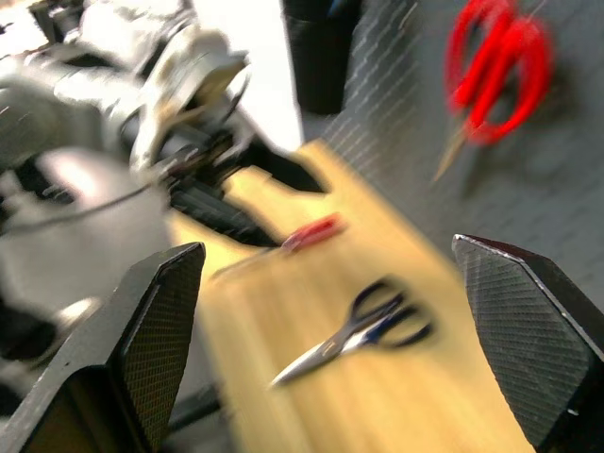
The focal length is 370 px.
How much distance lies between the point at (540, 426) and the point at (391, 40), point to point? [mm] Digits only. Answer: 368
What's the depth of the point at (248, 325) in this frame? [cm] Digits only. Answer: 41.1
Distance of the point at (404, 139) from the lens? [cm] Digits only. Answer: 42.3
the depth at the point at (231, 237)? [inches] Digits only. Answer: 8.5
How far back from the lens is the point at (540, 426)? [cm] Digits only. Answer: 6.9
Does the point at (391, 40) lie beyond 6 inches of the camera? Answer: yep
